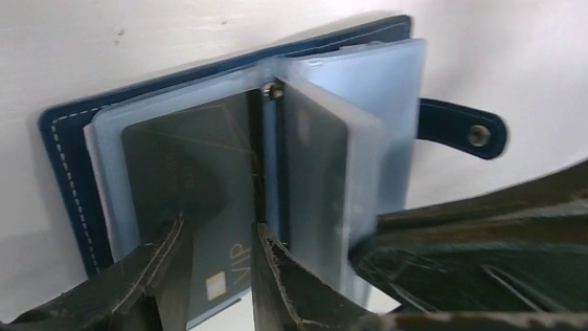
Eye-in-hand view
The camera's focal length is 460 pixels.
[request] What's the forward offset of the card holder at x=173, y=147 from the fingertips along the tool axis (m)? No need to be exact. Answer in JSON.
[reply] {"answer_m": 0.02}
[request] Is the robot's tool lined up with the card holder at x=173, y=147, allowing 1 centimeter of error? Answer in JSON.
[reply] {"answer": false}
